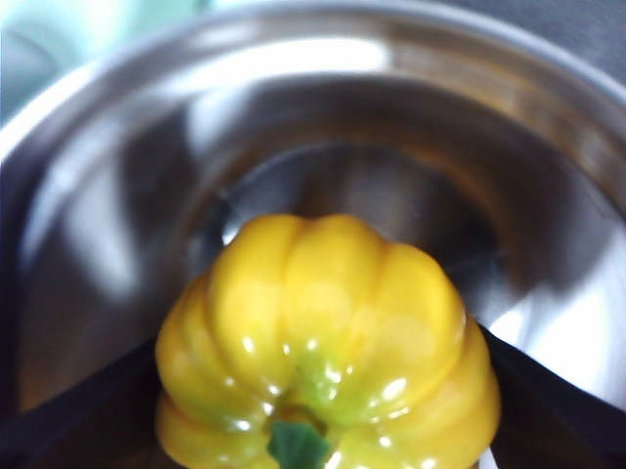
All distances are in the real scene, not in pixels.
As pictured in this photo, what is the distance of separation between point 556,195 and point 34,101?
0.139m

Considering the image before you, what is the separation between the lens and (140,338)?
13.7cm

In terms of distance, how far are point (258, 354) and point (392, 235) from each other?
71 millimetres

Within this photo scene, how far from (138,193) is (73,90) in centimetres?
3.2

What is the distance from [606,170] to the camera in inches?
4.11

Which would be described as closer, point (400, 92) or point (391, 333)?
point (391, 333)

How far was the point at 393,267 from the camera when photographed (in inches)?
3.36

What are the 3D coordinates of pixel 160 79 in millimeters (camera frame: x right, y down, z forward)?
(-36, -35, 100)

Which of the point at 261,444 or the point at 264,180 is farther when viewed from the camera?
the point at 264,180

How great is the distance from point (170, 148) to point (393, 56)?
61mm

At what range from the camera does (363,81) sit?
11.0 centimetres

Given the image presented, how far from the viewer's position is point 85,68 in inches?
4.65

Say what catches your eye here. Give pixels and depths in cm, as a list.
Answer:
- pumpkin (329, 342): 7.3 cm

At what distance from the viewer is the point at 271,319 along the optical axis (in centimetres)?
7.6

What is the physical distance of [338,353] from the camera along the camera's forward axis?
0.073 metres

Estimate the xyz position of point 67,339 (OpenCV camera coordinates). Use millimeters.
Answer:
(-63, 27, 111)

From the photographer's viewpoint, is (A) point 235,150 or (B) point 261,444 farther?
(A) point 235,150

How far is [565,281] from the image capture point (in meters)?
0.120
